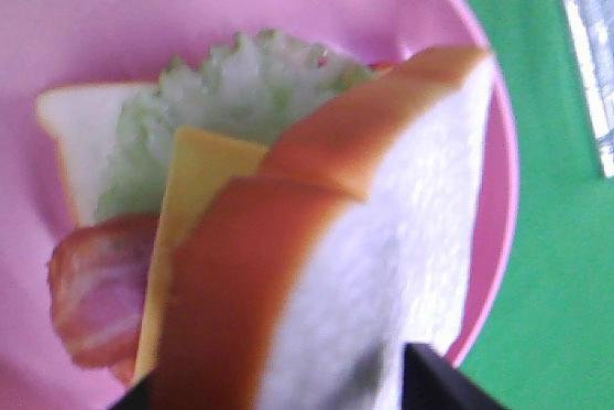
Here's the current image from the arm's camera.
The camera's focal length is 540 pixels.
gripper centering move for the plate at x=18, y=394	left: 86 millimetres, down: 32 millimetres
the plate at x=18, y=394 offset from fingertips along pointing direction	41 millimetres
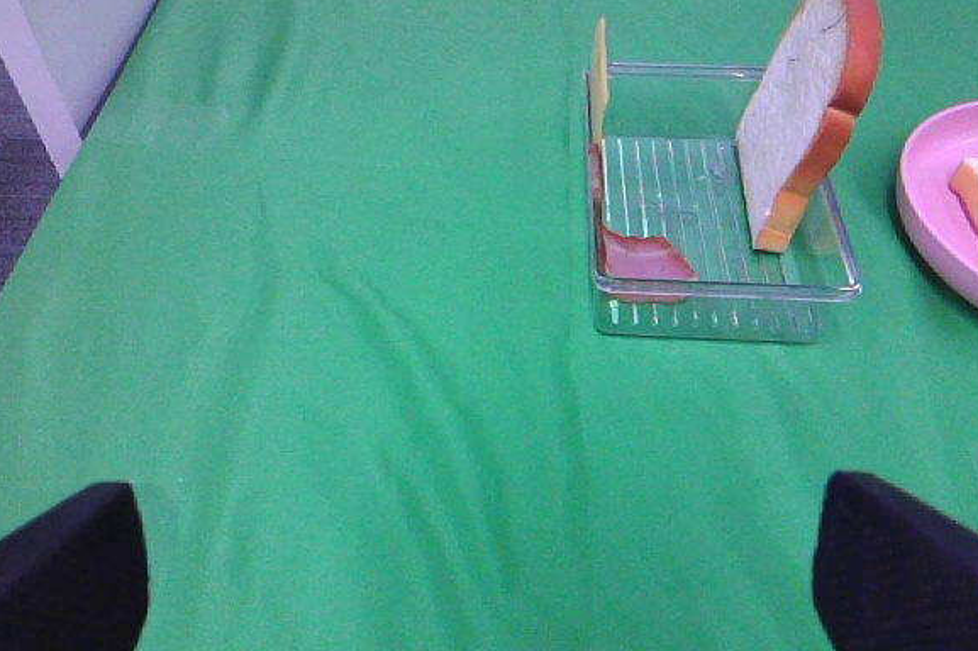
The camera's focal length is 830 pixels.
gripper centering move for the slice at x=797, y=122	right: 179 millimetres, up: 8 millimetres
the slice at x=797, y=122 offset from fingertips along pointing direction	363 millimetres
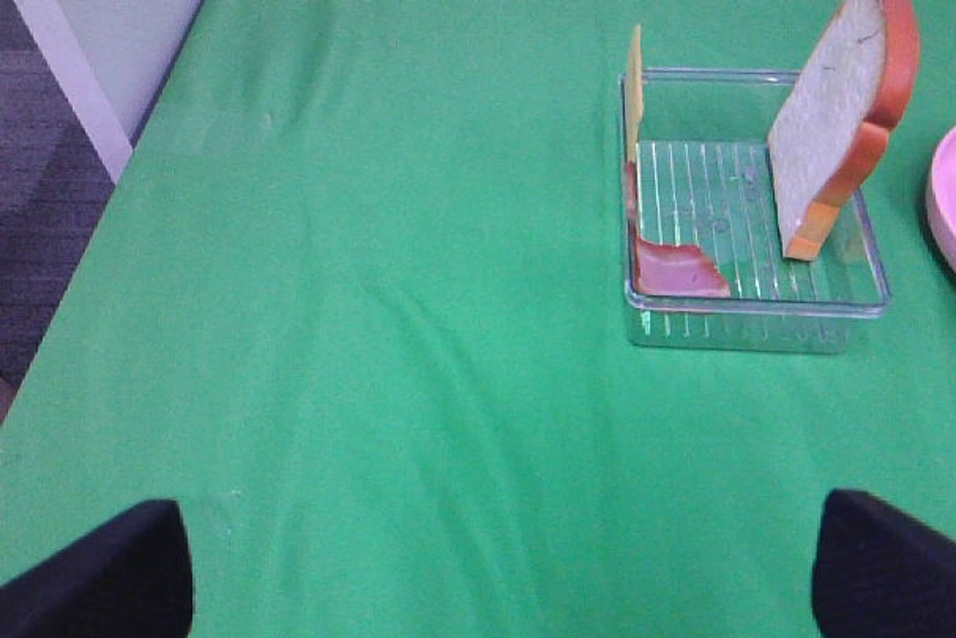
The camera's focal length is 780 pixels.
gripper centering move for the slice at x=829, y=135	right: 186 millimetres, up: 27 millimetres
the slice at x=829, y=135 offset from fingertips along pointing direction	343 millimetres
